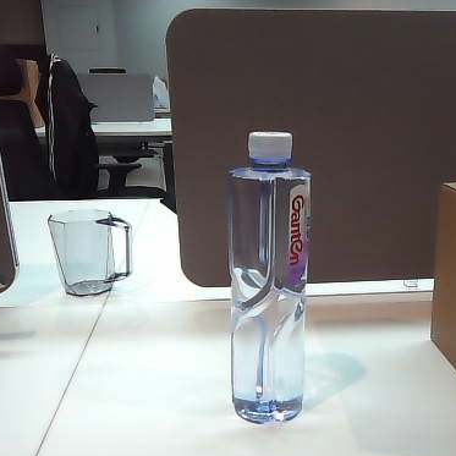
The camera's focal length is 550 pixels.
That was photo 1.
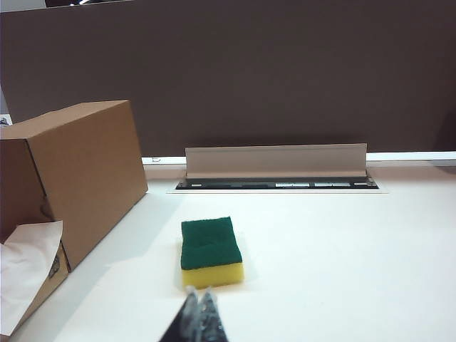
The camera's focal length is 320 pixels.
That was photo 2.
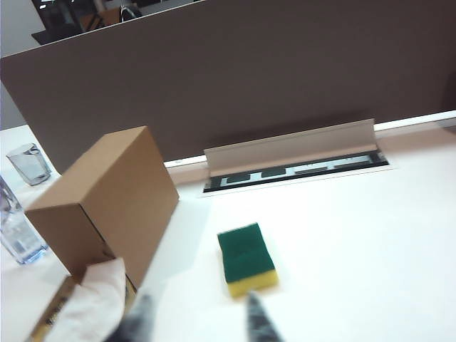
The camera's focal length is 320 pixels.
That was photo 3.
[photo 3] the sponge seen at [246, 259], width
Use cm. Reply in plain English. A grasp on the sponge seen at [246, 259] requires a jaw opening of about 7 centimetres.
